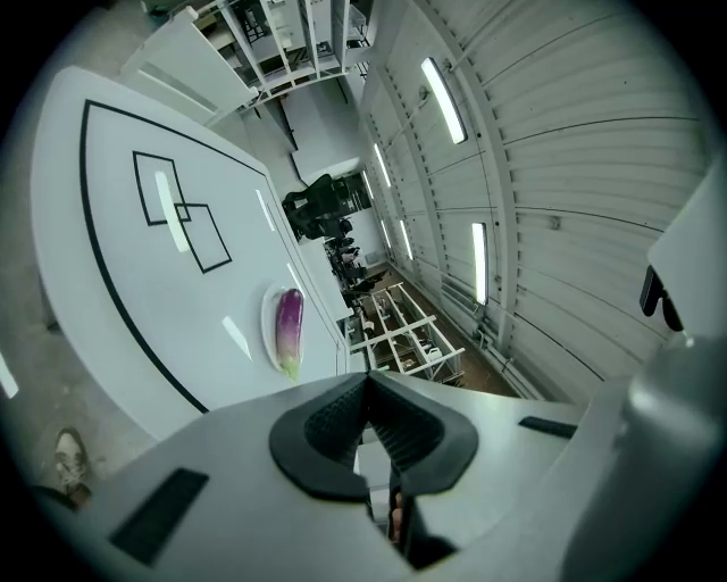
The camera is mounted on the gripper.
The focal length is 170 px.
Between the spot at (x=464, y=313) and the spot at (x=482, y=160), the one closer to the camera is the spot at (x=482, y=160).
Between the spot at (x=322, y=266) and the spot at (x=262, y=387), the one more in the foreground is the spot at (x=262, y=387).
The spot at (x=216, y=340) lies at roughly 14.2 cm from the camera.
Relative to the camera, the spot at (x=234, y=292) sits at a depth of 19.5 cm.
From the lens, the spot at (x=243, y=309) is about 20.3 cm away.
